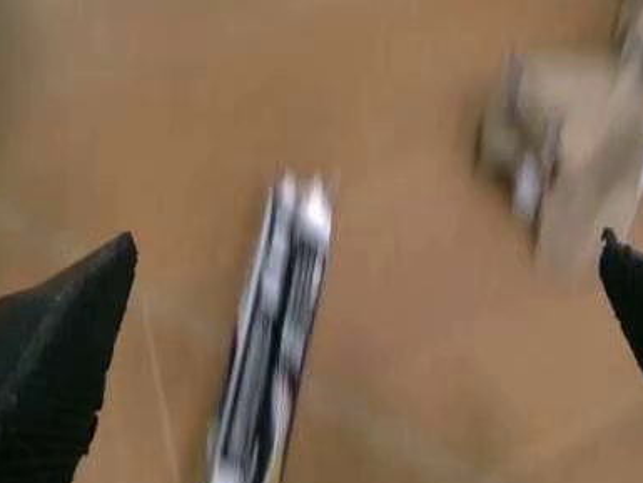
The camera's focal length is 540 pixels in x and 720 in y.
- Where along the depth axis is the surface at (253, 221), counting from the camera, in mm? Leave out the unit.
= 317
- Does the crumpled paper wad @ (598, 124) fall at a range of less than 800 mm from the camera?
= Yes
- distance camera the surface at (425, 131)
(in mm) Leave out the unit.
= 348
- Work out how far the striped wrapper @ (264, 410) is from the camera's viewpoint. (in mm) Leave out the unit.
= 247
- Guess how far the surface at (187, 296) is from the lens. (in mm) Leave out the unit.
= 295
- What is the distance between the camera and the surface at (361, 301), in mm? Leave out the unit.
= 298
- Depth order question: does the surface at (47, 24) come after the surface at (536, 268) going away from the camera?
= Yes
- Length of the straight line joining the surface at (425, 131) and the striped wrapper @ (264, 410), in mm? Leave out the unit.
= 177
